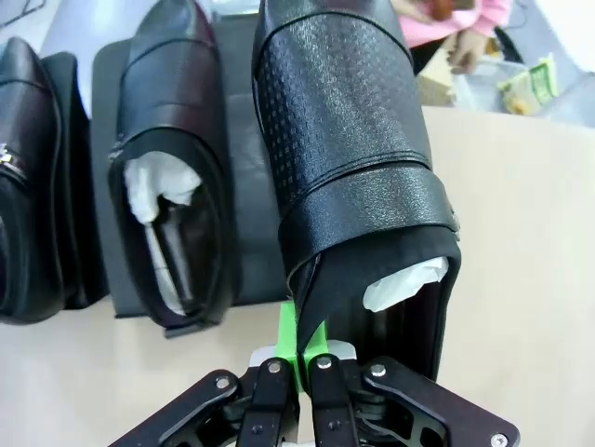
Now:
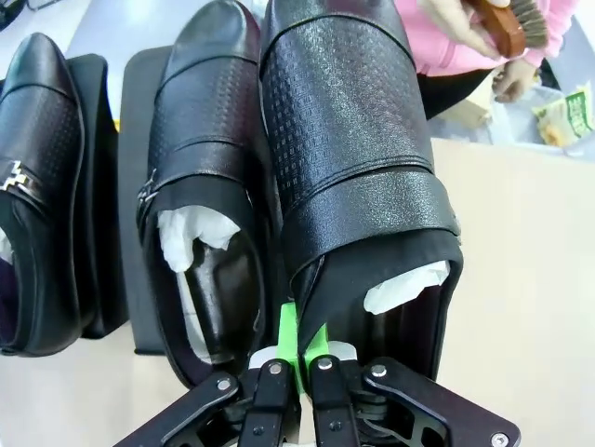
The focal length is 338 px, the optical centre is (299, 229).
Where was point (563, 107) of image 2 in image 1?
[527, 80]
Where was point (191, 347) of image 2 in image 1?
[163, 299]
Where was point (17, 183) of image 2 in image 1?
[3, 162]
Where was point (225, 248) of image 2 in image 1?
[187, 203]
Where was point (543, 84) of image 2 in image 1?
[506, 59]
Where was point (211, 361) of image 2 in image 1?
[183, 312]
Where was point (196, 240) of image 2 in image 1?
[161, 197]
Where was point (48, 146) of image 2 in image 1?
[29, 131]
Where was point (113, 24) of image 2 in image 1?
[79, 34]
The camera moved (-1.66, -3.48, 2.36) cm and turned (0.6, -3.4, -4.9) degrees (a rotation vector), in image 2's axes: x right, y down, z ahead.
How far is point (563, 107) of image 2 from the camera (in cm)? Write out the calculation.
In image 1: (527, 80)
Lens distortion: too large to triangulate
Depth by eye ≈ 124.9 cm
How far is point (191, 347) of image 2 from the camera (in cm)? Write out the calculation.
In image 1: (163, 299)
Lens distortion: too large to triangulate
Depth by eye ≈ 20.6 cm
